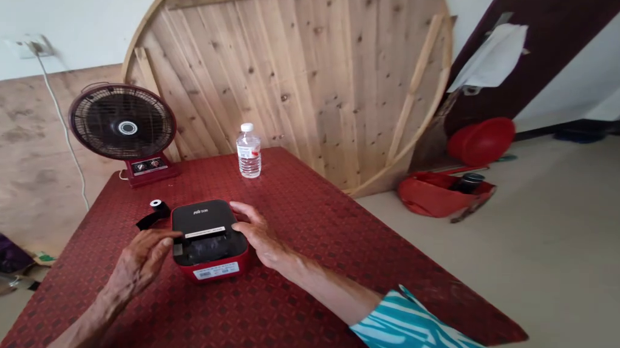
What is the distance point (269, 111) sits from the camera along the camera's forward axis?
910 mm

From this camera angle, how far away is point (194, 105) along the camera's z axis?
2.286 feet

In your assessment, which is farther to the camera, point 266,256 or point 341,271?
point 341,271

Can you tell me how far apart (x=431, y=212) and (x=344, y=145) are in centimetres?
83.7

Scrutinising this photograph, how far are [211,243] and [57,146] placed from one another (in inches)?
35.67

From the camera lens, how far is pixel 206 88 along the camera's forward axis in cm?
68.8

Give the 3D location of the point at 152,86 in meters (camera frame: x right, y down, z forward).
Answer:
(-0.531, -0.440, 0.548)

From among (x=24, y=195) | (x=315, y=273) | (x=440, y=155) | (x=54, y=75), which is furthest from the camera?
(x=440, y=155)

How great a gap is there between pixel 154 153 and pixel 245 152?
34.1 centimetres

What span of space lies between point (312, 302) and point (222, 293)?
0.458 ft

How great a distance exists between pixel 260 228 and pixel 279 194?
0.880ft

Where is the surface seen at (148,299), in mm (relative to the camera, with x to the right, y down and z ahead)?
(-248, 289, 257)

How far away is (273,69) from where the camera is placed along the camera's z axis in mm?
807

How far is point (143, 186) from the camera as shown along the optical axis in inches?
19.45

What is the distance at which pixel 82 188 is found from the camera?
21.83 inches

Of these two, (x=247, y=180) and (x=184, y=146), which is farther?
(x=184, y=146)

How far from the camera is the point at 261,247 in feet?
0.951

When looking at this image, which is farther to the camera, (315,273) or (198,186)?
(198,186)

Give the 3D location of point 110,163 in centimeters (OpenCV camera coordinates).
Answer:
(-93.4, -6.9, 67.3)

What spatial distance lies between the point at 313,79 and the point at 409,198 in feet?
3.986

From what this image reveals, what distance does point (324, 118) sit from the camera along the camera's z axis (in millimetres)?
1110

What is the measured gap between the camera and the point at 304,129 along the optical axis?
1.077 meters

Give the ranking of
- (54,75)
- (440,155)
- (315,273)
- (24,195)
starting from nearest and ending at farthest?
(315,273) < (54,75) < (24,195) < (440,155)
